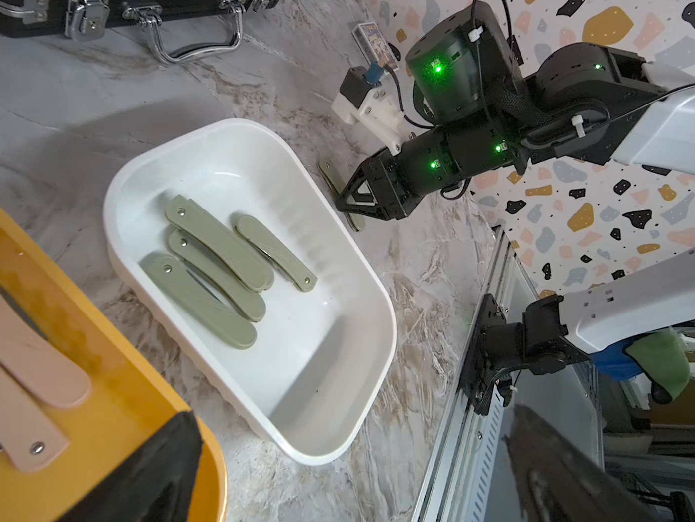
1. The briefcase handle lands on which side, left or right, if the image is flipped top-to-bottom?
left
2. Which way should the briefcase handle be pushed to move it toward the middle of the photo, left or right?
right
